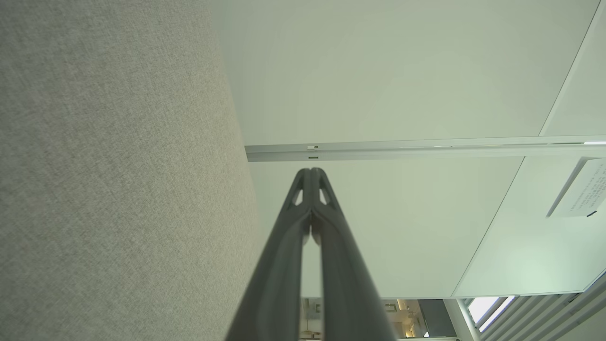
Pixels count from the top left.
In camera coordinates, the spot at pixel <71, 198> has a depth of 13 cm.
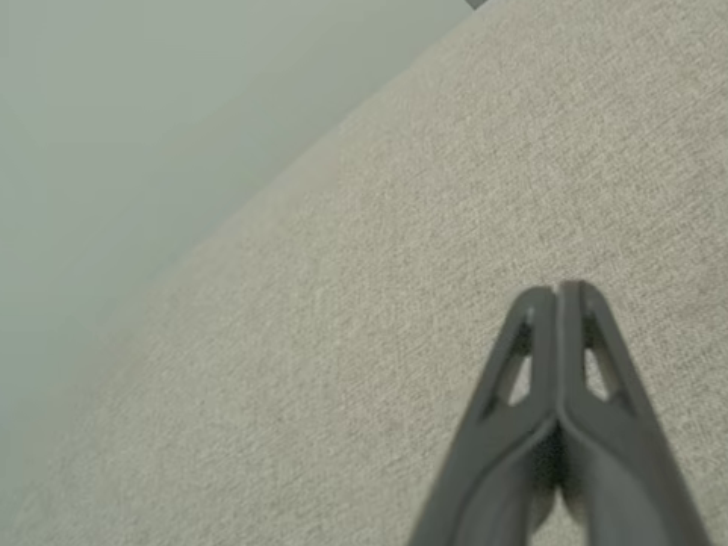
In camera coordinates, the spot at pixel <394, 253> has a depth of 30 cm.
